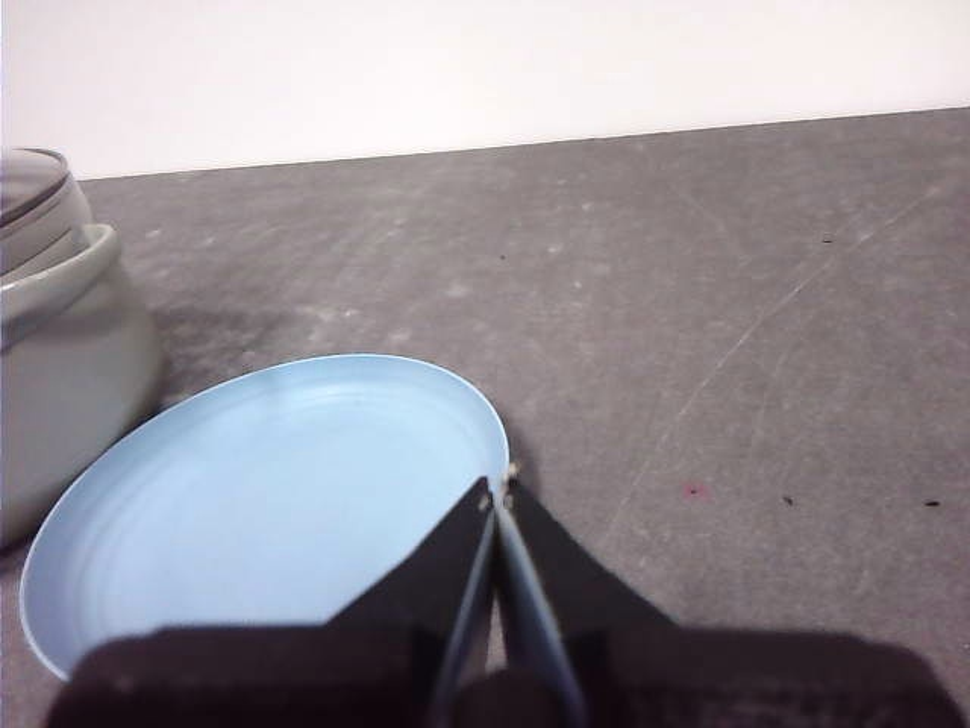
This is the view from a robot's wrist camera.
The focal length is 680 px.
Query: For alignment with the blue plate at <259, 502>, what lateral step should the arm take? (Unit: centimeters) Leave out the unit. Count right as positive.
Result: -11
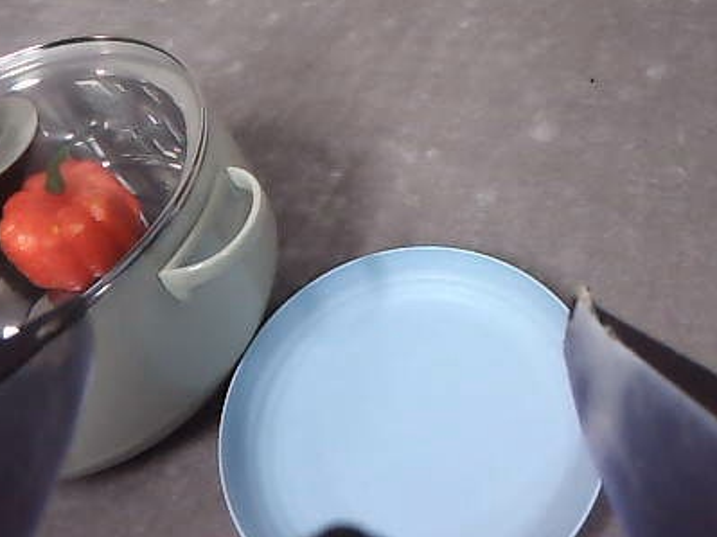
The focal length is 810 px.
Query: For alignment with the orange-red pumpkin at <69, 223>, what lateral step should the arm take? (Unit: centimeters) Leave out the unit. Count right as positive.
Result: -15
